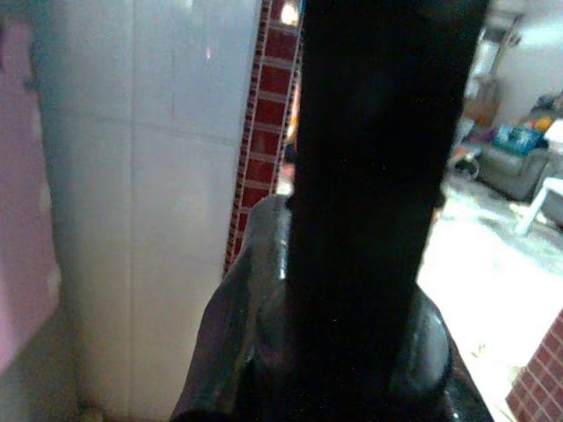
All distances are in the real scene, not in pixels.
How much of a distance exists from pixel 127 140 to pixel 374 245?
59.2 cm

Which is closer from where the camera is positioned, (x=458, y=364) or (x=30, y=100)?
(x=458, y=364)

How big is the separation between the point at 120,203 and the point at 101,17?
0.285 meters

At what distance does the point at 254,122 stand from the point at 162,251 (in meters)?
0.292

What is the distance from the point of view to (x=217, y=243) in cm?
64.2

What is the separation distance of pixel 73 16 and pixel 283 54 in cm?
29.7

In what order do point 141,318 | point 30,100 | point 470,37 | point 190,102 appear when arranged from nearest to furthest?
point 470,37 < point 30,100 < point 190,102 < point 141,318

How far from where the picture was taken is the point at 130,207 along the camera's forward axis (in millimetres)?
622

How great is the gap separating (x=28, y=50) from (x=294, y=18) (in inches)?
13.04

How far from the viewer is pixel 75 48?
52.1cm

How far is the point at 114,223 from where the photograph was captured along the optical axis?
24.99 inches

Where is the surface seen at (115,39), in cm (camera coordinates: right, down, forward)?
(-24.0, -24.1, 51.6)

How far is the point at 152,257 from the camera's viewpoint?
2.168ft

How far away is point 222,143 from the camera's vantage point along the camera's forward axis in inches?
22.40

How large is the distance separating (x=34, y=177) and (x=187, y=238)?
0.252 m

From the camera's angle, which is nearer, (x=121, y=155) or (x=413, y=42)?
(x=413, y=42)

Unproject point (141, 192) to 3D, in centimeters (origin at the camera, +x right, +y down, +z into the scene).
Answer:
(-24.0, -2.6, 60.9)

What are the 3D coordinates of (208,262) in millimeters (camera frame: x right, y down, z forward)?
(-138, 100, 659)

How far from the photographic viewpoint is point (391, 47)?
0.049 meters

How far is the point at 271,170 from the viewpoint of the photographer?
0.581 meters

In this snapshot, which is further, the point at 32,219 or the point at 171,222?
the point at 171,222

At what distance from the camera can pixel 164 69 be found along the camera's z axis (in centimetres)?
53.0

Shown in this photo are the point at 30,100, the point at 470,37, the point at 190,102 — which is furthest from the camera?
the point at 190,102
